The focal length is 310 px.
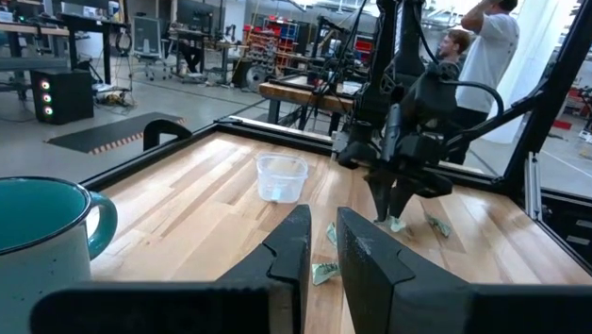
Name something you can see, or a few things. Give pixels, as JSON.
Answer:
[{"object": "white shirt", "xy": [490, 49]}]

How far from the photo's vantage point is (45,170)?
210.5cm

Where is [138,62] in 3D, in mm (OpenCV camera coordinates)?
(-2678, -1767, 5181)

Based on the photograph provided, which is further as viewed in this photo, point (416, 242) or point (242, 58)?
point (242, 58)

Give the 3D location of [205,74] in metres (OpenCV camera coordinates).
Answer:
(-1.513, -1.560, 5.144)

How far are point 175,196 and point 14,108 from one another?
12.590ft

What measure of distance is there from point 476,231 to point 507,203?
0.212m

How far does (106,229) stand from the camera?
12.23 inches

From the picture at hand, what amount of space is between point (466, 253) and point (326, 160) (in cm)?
36.2

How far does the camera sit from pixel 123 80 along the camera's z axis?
458.9cm

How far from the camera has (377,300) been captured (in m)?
0.067

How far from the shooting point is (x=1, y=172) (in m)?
2.008

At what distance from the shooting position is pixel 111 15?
3550 millimetres

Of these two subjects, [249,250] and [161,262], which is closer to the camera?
[161,262]

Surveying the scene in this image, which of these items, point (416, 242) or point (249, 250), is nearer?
point (249, 250)

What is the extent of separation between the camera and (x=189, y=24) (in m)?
4.734

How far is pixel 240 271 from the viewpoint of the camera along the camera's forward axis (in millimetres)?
63

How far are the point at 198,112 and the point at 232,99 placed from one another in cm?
107.3
